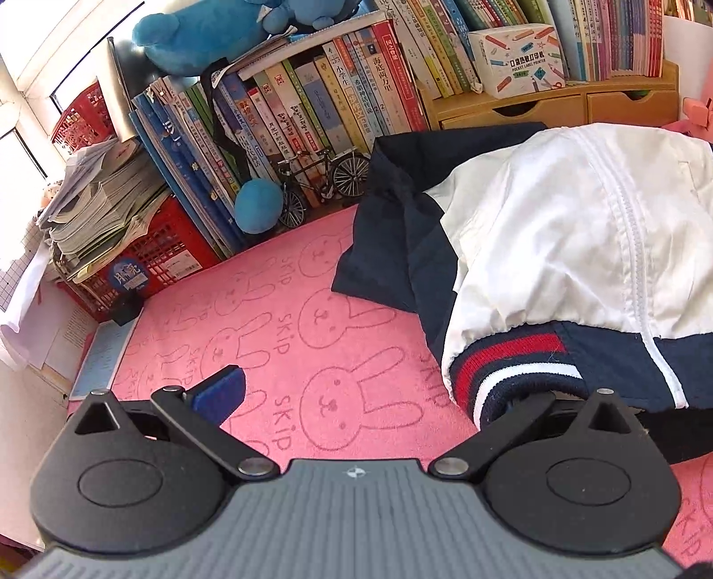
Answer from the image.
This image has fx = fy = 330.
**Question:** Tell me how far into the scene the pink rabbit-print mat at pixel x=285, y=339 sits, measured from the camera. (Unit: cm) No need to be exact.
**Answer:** Close to 34 cm.

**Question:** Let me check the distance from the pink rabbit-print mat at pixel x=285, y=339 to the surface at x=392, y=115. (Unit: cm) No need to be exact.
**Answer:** Around 32 cm, point to point.

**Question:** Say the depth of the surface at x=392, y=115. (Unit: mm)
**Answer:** 411 mm.

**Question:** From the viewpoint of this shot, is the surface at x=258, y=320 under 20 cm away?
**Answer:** No.

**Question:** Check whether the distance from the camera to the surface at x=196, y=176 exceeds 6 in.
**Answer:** Yes.

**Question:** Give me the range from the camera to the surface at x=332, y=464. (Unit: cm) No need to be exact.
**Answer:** Roughly 6 cm.

